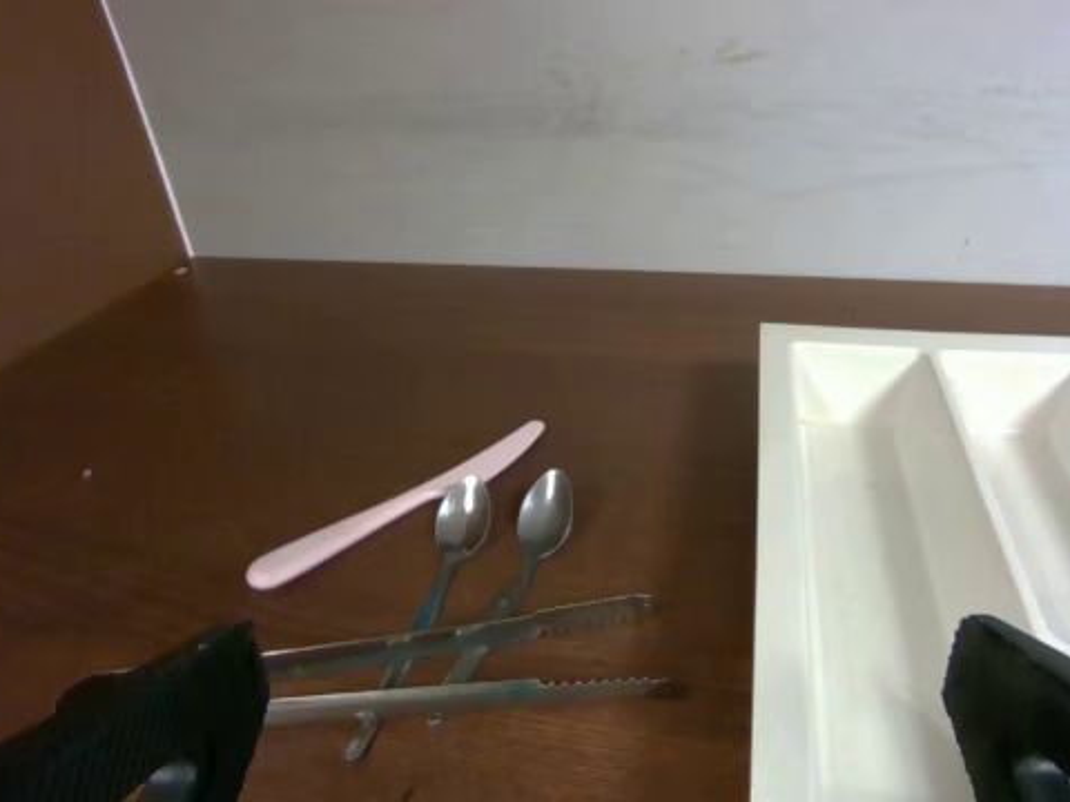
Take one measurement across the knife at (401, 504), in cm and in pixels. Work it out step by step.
Actual size ≈ 16.7 cm
Opposite edges: (248, 582), (539, 436)
Apparent size = √((539 - 248)² + (582 - 436)²) = 326 px
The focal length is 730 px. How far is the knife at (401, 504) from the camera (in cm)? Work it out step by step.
Distance = focal length × actual size / apparent size = 730 × 16.7 / 326 = 37.4 cm
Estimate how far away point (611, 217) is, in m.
0.600
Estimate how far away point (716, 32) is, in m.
0.515
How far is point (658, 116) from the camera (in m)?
0.552
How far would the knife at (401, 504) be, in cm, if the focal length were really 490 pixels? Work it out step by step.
Distance = focal length × actual size / apparent size = 490 × 16.7 / 326 = 25.1 cm
